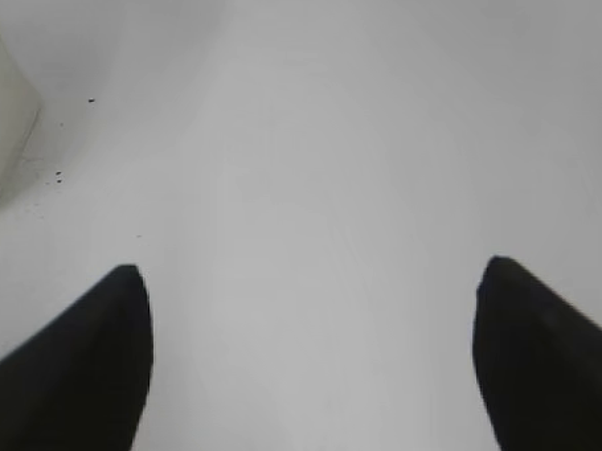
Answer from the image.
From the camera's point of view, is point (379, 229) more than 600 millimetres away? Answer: No
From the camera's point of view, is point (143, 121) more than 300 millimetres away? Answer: Yes
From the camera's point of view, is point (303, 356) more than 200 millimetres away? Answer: Yes
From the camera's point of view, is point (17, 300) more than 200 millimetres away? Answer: Yes
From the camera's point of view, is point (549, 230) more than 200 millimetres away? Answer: Yes
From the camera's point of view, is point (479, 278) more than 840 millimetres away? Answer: No
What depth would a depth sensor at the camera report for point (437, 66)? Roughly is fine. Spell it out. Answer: Four hundred fifty millimetres
